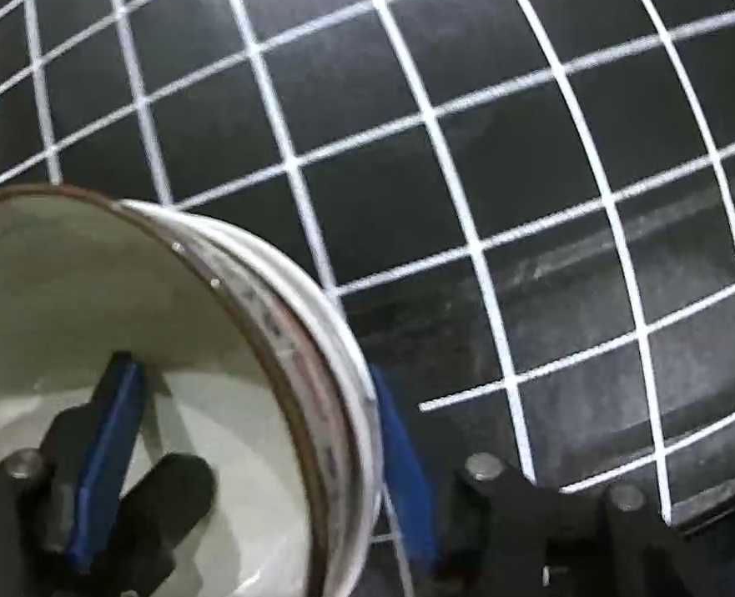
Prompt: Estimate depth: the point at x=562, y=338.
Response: Approximately 179mm.

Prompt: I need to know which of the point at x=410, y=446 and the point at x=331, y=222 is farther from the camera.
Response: The point at x=331, y=222.

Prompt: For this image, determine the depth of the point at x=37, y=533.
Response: Approximately 61mm.

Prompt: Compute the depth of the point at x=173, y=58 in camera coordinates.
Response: Approximately 187mm.

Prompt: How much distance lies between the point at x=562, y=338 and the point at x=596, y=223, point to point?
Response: Approximately 43mm.

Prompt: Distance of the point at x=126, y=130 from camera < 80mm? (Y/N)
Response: N.

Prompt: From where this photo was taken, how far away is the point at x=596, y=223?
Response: Approximately 174mm.

